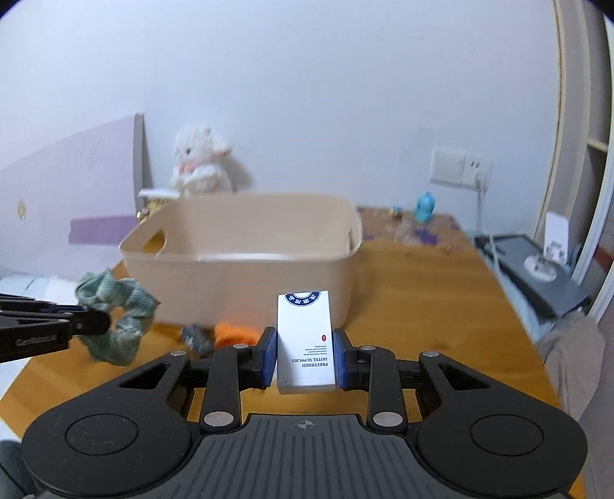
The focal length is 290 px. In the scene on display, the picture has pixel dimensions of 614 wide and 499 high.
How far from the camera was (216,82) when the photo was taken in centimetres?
59.4

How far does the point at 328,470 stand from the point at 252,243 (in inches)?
18.43

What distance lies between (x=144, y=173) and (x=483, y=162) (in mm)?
983

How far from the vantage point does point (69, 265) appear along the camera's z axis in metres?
0.836

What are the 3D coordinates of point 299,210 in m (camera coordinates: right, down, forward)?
(-0.011, -0.097, 0.460)

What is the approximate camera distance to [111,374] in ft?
0.943

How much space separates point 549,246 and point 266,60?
2.603 ft

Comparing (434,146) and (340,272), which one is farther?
(434,146)

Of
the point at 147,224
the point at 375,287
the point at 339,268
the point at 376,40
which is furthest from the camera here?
the point at 376,40

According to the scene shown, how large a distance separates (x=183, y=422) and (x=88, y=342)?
200mm

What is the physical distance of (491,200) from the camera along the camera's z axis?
674 mm

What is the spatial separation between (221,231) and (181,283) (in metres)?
0.203

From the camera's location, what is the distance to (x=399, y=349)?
0.335 meters

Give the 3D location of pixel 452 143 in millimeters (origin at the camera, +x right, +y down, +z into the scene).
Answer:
(372, -323, 613)

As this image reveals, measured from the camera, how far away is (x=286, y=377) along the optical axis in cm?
12.9

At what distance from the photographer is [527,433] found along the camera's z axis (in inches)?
1.66

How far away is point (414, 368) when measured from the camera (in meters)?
0.087

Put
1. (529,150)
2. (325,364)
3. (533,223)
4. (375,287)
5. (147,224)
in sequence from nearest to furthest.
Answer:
1. (325,364)
2. (147,224)
3. (375,287)
4. (529,150)
5. (533,223)

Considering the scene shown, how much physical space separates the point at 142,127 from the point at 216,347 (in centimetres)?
71.7

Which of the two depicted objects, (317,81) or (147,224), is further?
(317,81)

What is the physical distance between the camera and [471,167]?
632 millimetres

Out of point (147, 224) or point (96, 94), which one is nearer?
point (147, 224)

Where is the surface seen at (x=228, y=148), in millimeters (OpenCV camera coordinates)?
(-184, -285, 612)
